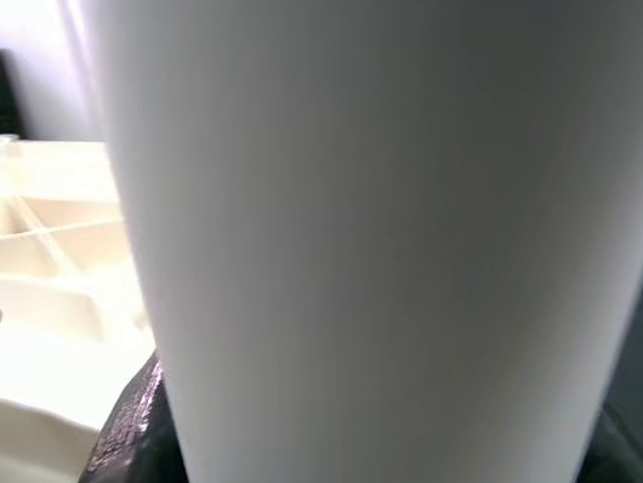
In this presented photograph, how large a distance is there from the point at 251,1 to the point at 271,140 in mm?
11

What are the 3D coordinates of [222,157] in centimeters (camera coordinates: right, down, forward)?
(-0.9, -0.8, 4.4)

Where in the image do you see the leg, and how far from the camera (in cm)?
(393,248), 4.6 cm

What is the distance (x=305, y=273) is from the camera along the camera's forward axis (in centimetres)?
4.7

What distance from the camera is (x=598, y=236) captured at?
4.9cm

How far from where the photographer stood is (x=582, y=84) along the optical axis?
42mm

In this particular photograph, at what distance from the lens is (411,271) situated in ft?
0.154

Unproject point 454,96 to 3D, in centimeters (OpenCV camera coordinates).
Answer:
(1.1, -1.2, 4.1)

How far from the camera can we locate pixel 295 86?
4.1 centimetres

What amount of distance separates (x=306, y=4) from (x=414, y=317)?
0.030 meters

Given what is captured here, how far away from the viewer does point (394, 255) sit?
0.152ft

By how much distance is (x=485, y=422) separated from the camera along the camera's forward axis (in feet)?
0.183

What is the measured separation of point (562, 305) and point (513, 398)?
0.039 ft

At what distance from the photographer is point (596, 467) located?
62mm
